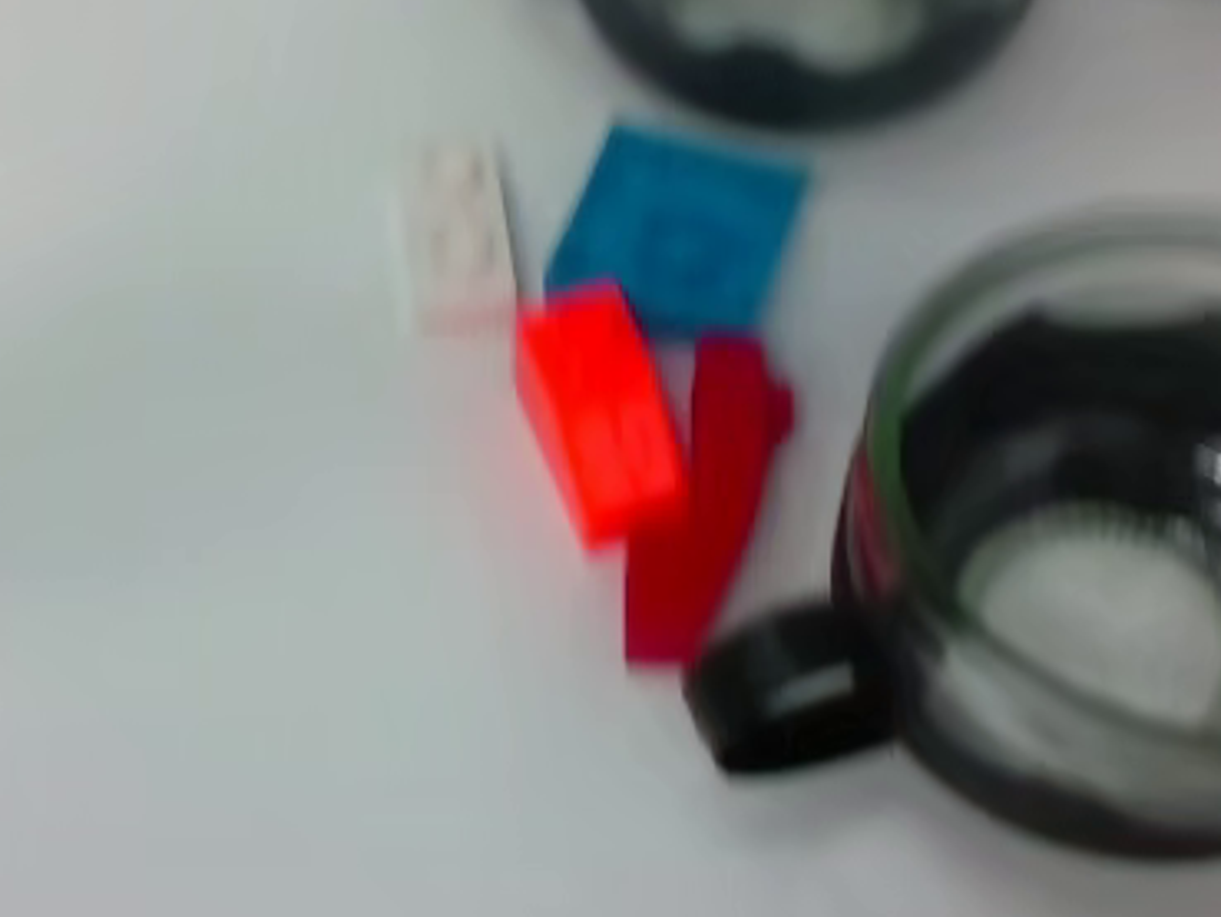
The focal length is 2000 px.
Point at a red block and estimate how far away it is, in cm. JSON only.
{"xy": [600, 415], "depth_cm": 28.0}
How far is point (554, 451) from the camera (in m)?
0.284
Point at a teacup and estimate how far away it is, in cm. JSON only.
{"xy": [1123, 580], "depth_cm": 27.4}
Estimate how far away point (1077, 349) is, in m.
0.277
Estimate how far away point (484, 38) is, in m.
0.331
